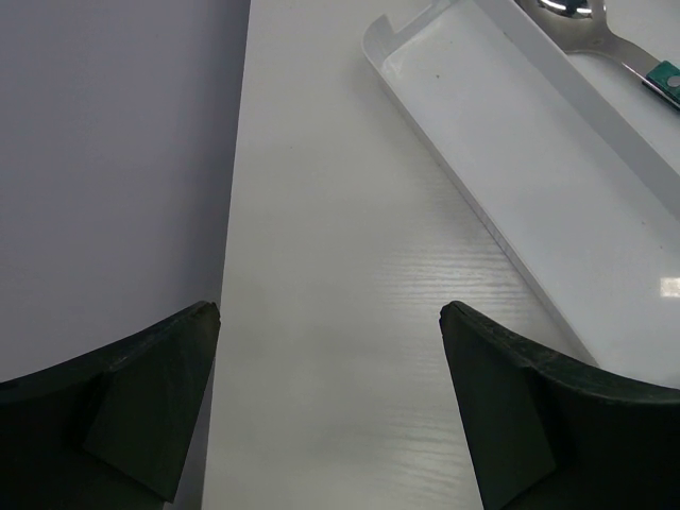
1. Looking at a transparency of this image from its reverse side, is the tray near x=565, y=206 to the left or right?
left
2. Suppose you stand behind the camera facing the same way. Which shoulder, right or left, is the teal-handled silver spoon near x=575, y=23 farther from?
left
3. From the camera's view, to which side is the teal-handled silver spoon near x=575, y=23 displaced from the gripper, right or left?
right
